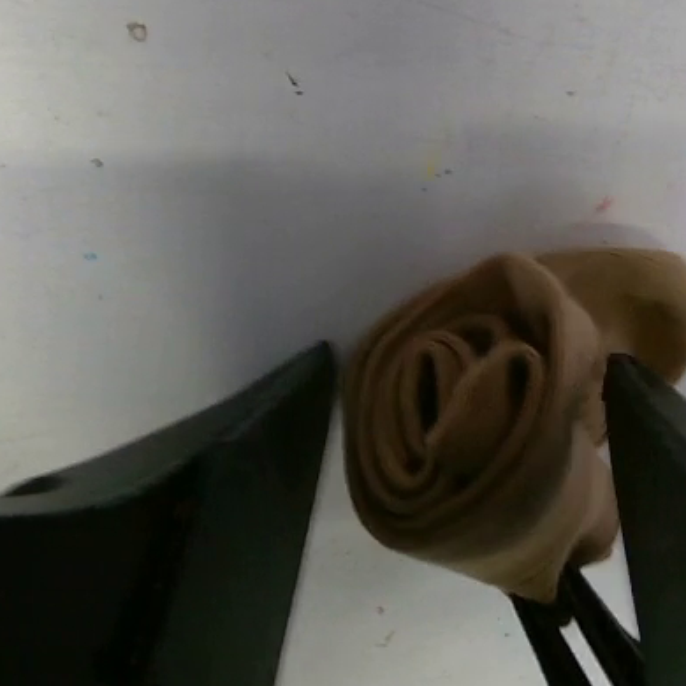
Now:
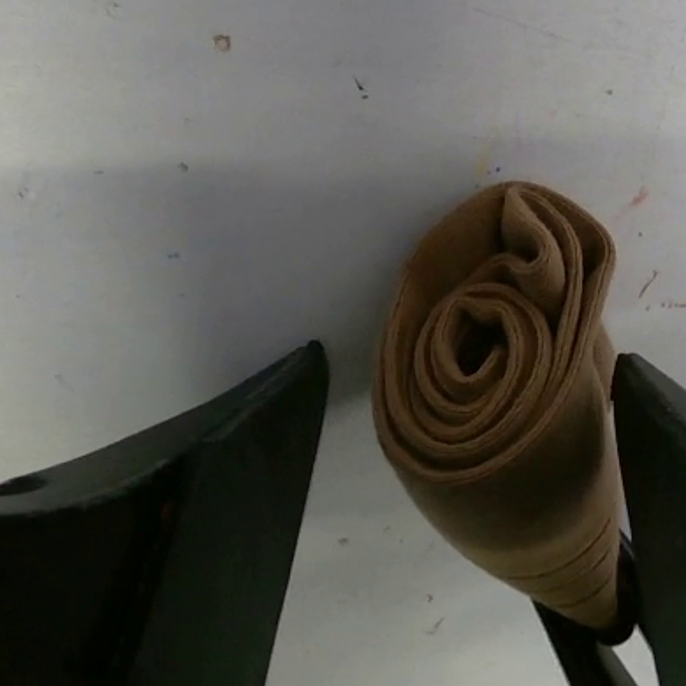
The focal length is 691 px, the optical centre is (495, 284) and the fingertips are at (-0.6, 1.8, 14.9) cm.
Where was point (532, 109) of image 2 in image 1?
[485, 110]
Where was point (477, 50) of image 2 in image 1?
[423, 45]
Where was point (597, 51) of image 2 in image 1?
[556, 50]
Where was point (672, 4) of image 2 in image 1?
[640, 2]
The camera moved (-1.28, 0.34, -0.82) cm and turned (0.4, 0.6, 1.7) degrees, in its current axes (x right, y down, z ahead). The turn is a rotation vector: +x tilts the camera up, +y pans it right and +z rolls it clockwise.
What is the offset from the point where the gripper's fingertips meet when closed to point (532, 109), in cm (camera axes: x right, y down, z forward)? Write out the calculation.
Match in image 1: (485, 110)
Lens distortion: small
Corrected for the turn = (485, 110) rotated by (-0.4, -0.6, -1.7) degrees = (473, 116)
Disparity in x = 473 − 532 = -59 px
Pixels from centre = 473 − 495 = -22 px
Depth = (focal length × move right − pixels from centre × move ahead) / disparity = (691 × (-1.28) − (-22) × (-0.82)) / (-59) = (-884.48 − 18.04) / (-59) = -902.52 / (-59) = 15.3 cm
Right of the camera = (x − centre x) × depth / focal length = (532 − 495) × 15.3 / 691 = 0.8 cm
Down from the camera = (y − centre y) × depth / focal length = (109 − 284) × 15.3 / 691 = -3.9 cm
From the fingertips = (right, down, depth) − fingertips = (0.8, -3.9, 15.3) − (-0.6, 1.8, 14.9) = (1.4, -5.7, 0.4) cm
Is that point where the fingertips would close? no
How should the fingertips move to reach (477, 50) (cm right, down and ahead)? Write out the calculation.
Match in image 1: (423, 45)
Lens distortion: small
Corrected for the turn = (423, 45) rotated by (-0.4, -0.6, -1.7) degrees = (409, 52)
Disparity in x = 409 − 477 = -68 px
Pixels from centre = 409 − 495 = -86 px
Depth = (focal length × move right − pixels from centre × move ahead) / disparity = (691 × (-1.28) − (-86) × (-0.82)) / (-68) = (-884.48 − 70.52) / (-68) = -955 / (-68) = 14.0 cm
Right of the camera = (x − centre x) × depth / focal length = (477 − 495) × 14.0 / 691 = -0.4 cm
Down from the camera = (y − centre y) × depth / focal length = (50 − 284) × 14.0 / 691 = -4.7 cm
From the fingertips = (right, down, depth) − fingertips = (-0.4, -4.7, 14.0) − (-0.6, 1.8, 14.9) = (0.2, -6.5, -0.9) cm
Is that point where the fingertips would close? no
